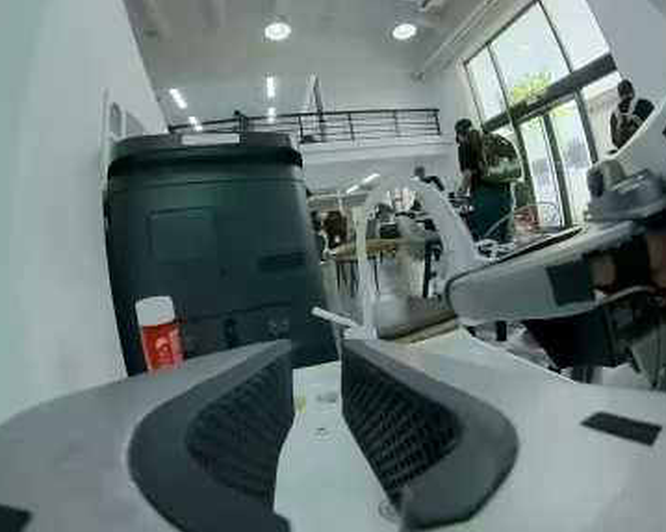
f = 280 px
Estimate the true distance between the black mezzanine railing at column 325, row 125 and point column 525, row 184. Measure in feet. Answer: Approximately 14.6 feet.
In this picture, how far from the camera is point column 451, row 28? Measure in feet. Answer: 14.6 feet.
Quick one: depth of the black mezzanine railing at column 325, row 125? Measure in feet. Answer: Somewhere near 18.2 feet.
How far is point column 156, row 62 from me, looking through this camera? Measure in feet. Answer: Its depth is about 13.5 feet.
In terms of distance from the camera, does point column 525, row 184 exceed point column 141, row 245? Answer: Yes
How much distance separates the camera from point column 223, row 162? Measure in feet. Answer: Point column 223, row 162 sits about 2.0 feet away.
